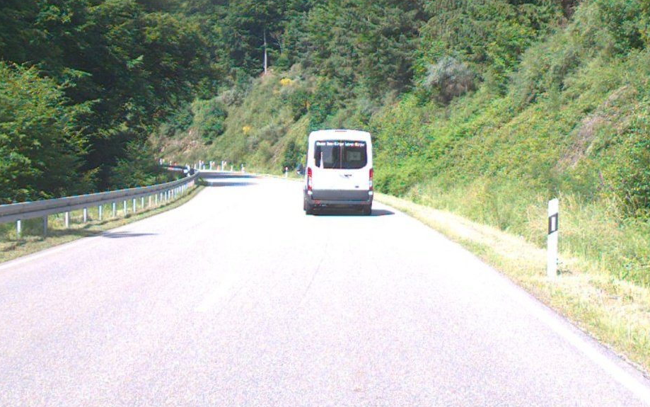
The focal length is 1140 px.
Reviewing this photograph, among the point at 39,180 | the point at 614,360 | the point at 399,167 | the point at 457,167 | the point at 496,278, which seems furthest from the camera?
the point at 399,167

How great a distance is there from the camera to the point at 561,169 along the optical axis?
34.2 meters

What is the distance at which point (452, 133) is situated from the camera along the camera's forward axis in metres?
59.8

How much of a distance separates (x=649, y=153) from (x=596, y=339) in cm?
1321

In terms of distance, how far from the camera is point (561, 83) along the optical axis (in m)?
50.6

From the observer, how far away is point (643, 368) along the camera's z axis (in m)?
8.67

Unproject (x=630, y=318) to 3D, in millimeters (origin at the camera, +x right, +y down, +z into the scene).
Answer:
(2993, 1079, 11104)

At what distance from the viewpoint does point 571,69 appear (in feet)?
163

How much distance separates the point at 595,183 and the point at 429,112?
52534mm

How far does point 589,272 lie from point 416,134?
172 ft

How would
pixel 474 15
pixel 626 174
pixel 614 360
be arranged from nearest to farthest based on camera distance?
1. pixel 614 360
2. pixel 626 174
3. pixel 474 15

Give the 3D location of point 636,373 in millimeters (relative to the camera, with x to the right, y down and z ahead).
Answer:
(2339, 1214, 8514)

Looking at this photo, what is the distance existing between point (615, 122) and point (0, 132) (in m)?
23.2

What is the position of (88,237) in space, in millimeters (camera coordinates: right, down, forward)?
(-4965, 676, 24396)

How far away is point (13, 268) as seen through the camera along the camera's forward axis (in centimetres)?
1721

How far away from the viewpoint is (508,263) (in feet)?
57.2

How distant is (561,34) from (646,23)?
15840 millimetres

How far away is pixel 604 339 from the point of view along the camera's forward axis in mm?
10414

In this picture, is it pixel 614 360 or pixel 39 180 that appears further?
pixel 39 180

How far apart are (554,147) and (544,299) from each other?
1031 inches

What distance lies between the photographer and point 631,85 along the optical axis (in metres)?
36.5

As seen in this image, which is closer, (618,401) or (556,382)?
(618,401)
